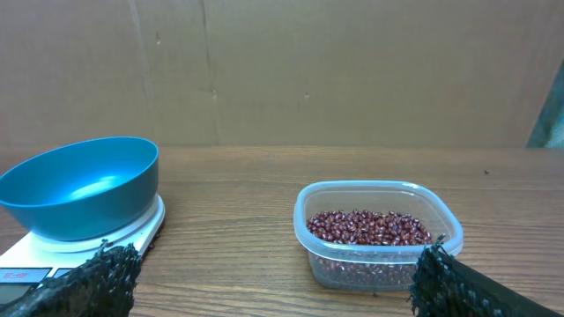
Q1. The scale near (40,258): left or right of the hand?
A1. Left.

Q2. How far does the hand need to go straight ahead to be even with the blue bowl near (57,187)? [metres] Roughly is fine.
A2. Roughly 0.25 metres.

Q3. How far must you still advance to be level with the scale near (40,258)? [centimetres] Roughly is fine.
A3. Roughly 16 centimetres.

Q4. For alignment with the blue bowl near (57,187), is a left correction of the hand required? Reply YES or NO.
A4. YES.

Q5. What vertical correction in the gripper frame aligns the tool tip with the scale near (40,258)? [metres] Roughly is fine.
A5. 0.16 metres down.

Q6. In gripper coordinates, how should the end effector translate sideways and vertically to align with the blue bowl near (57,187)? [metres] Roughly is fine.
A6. 0.30 metres left and 0.12 metres down.

